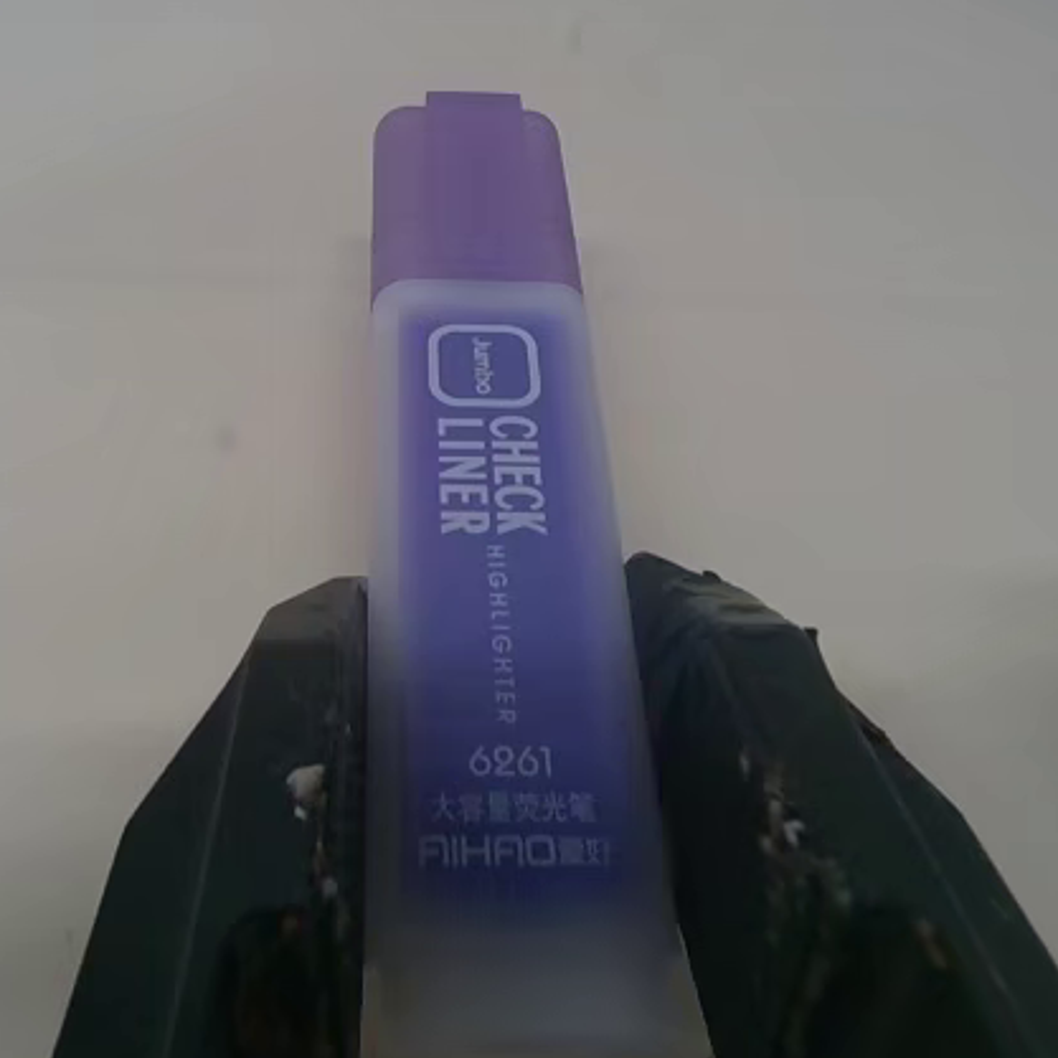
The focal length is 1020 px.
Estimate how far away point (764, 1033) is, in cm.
6.4
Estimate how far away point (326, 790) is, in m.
0.064
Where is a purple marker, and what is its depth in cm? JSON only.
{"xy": [523, 937], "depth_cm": 7.3}
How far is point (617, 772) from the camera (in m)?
0.079
